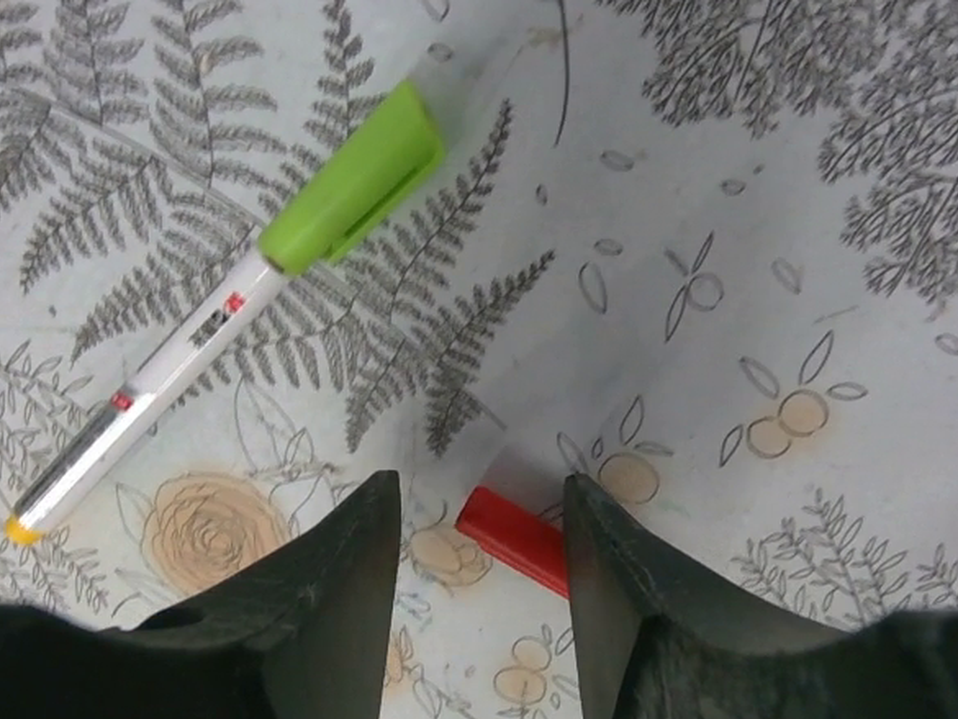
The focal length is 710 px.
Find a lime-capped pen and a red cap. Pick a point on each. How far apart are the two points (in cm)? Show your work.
Lime-capped pen: pixel (388, 156), depth ≈ 12.7 cm
Red cap: pixel (515, 536), depth ≈ 15.0 cm
Gap across the image ≈ 7.6 cm
Depth gap = 15.0 − 12.7 = 2.3 cm
Total distance = √(gap across the image² + depth gap²) = √(7.6² + 2.3²) = 7.9 cm
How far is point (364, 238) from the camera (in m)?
0.14
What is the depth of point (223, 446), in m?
0.16
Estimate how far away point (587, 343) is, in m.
0.14
